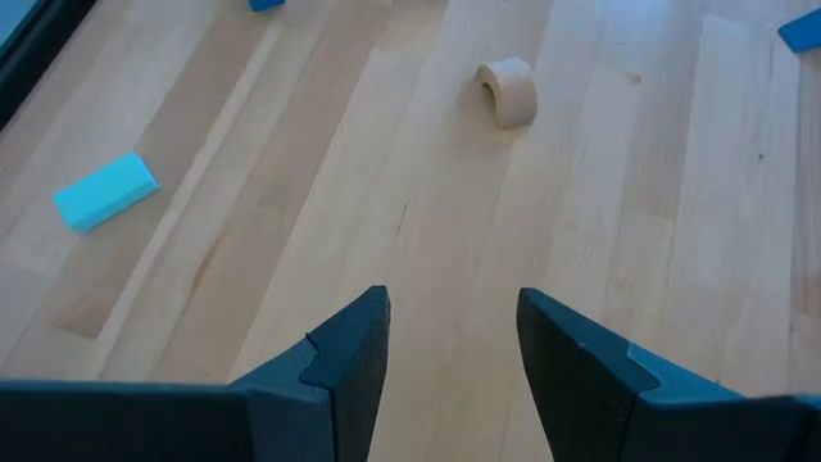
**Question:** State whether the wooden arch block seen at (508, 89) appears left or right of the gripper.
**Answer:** Right.

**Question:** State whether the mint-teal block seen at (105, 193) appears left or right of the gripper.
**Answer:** Left.

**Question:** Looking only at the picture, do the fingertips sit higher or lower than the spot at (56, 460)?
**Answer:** Higher.

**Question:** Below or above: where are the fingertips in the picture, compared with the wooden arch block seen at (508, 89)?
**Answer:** Below.

